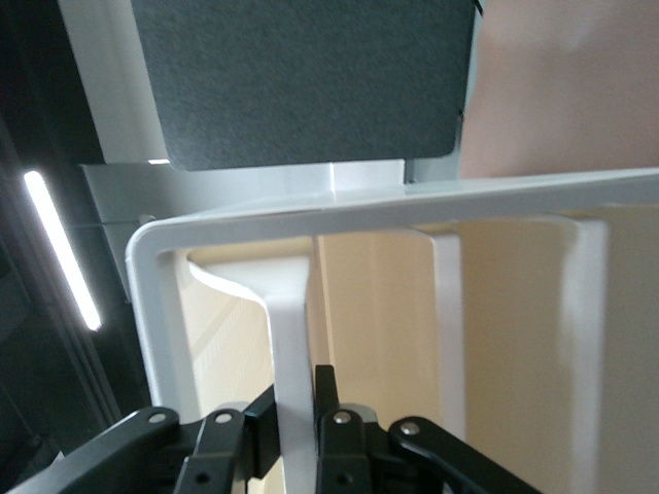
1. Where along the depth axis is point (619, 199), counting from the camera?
17.2 centimeters
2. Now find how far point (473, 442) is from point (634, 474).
10.0 centimeters
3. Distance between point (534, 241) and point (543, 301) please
3.3 centimeters
